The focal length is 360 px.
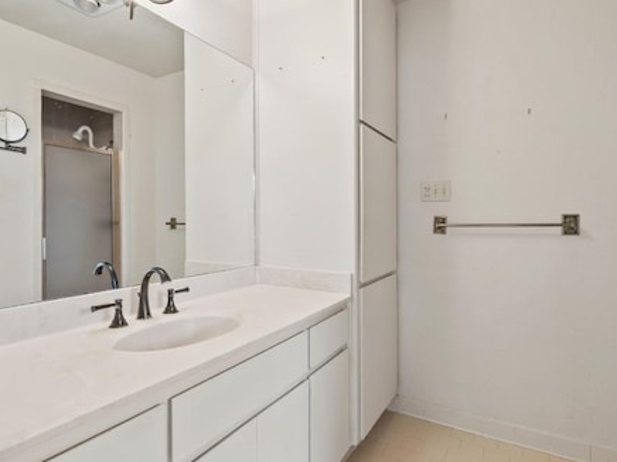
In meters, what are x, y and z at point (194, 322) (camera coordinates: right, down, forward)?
(-0.43, 0.35, 1.40)

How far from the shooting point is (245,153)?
1912 mm

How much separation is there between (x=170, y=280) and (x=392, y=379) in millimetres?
1395

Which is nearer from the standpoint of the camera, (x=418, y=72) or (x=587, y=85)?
(x=587, y=85)

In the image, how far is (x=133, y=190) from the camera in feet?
4.85

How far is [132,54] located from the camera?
1.43 meters

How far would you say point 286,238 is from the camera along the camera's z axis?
1858 mm

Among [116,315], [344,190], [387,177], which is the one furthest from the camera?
[387,177]

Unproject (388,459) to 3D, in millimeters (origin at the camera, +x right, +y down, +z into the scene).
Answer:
(396, 1130, 1831)

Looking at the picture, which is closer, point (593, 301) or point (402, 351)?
point (593, 301)

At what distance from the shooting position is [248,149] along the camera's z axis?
192 centimetres

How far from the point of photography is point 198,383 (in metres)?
0.92

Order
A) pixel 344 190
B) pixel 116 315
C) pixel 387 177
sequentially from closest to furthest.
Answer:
pixel 116 315 → pixel 344 190 → pixel 387 177

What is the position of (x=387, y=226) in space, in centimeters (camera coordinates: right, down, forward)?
(44, -3, 204)

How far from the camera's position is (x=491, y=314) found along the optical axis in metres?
2.00

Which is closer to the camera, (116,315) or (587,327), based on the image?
(116,315)

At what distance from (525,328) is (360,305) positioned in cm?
95

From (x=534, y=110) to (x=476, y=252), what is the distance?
80 cm

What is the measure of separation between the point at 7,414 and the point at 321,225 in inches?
50.7

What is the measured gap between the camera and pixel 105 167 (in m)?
1.37

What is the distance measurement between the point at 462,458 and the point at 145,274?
1.75 meters

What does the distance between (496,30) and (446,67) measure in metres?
0.30

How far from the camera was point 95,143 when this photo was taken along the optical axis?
1.34 metres
